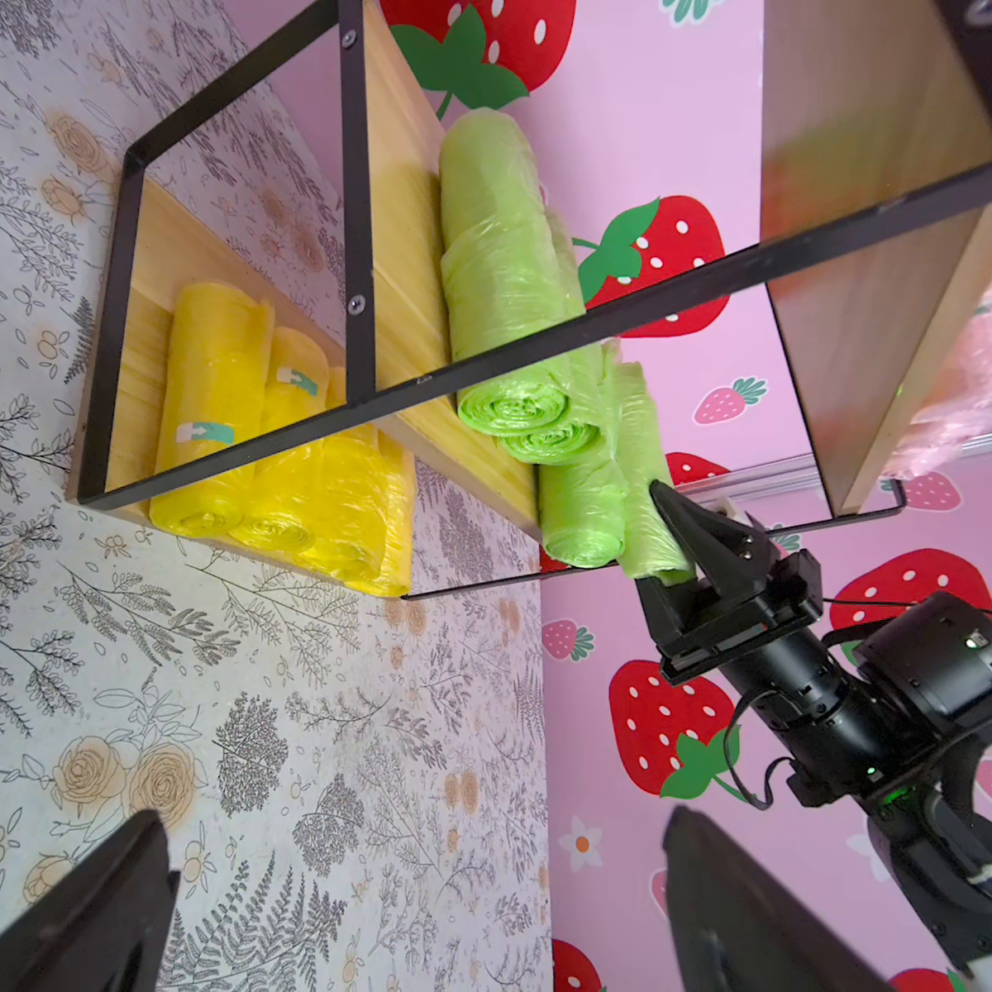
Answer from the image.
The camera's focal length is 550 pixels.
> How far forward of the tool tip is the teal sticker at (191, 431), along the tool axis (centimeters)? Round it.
20 cm
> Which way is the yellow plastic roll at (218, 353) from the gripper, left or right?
Left
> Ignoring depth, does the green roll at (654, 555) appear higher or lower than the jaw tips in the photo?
Higher
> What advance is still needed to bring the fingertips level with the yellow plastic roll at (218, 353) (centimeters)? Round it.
24 cm
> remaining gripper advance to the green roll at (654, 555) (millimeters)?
213 mm
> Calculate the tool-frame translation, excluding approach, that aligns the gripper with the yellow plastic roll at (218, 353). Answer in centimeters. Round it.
11 cm to the left, then 3 cm up
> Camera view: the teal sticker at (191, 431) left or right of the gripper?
Left
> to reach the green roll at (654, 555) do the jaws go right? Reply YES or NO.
YES
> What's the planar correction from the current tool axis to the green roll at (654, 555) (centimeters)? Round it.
13 cm to the right, then 8 cm down
